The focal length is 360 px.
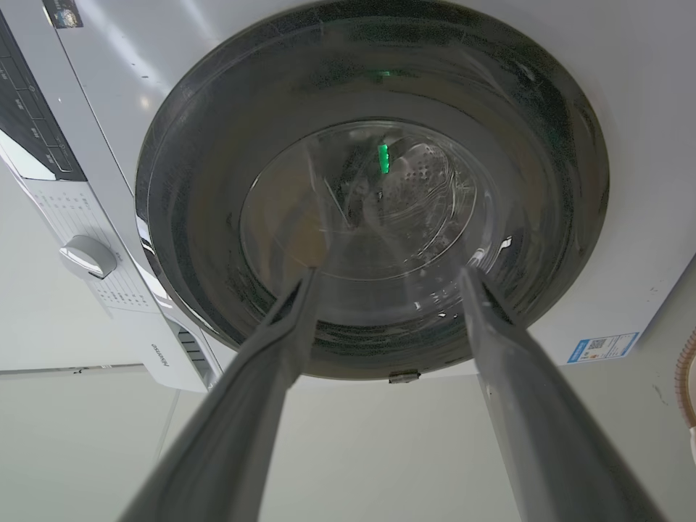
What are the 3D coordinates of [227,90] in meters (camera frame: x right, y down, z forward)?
(-0.092, -0.131, 0.280)

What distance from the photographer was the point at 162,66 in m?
0.304

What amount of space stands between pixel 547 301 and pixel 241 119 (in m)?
0.413

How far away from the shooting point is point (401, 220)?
45.9cm

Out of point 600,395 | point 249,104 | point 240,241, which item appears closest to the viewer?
point 249,104

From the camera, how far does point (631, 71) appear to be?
0.301 meters

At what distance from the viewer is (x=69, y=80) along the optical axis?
327 mm

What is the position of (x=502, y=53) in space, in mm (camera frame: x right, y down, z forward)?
(121, -164, 265)

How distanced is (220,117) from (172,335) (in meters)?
0.328

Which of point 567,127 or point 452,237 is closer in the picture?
point 567,127

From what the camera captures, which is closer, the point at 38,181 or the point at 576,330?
the point at 38,181

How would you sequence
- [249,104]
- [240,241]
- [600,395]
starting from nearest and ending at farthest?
1. [249,104]
2. [240,241]
3. [600,395]

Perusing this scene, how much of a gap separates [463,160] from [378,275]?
217 millimetres

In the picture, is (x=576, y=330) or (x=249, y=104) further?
(x=576, y=330)

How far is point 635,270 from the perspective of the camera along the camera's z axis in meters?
0.465

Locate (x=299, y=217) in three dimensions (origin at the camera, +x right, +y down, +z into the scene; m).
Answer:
(-0.058, -0.052, 0.434)

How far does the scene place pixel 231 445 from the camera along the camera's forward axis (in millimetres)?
66

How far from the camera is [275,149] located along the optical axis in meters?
0.322

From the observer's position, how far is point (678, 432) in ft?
1.664

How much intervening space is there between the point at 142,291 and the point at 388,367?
0.342 metres

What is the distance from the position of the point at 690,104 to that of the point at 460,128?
0.259 m

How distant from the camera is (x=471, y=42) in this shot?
0.850 feet

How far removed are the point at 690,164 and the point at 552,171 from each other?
0.663 feet
